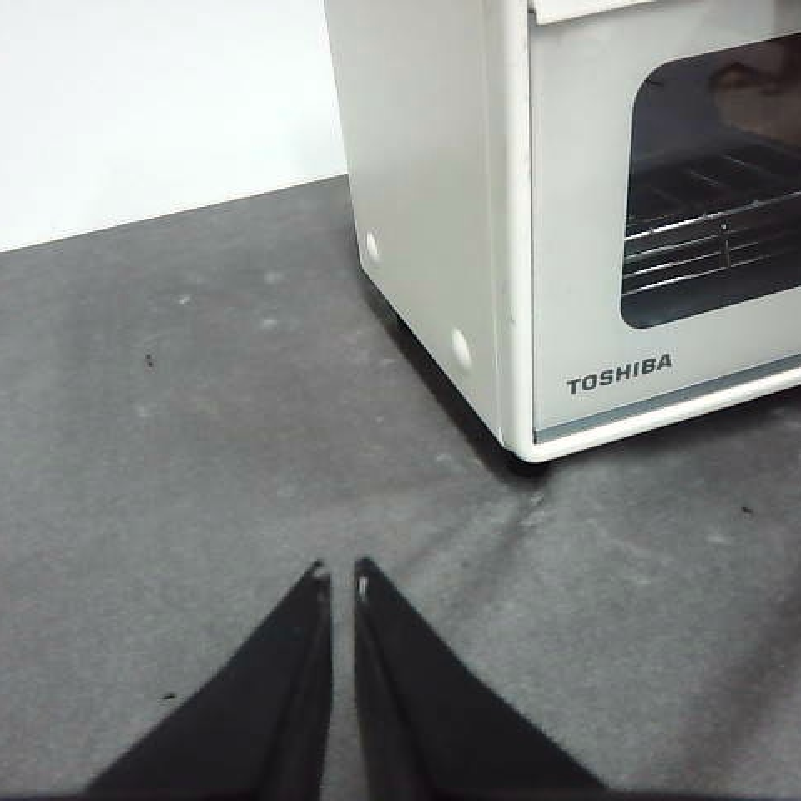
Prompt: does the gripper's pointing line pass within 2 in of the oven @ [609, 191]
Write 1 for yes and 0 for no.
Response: 0

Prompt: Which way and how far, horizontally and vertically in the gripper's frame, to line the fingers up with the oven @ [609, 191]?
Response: Move the gripper 3.2 in right and 1.9 in up.

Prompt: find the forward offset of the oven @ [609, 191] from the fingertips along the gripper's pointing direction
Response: Around 5.5 in forward.

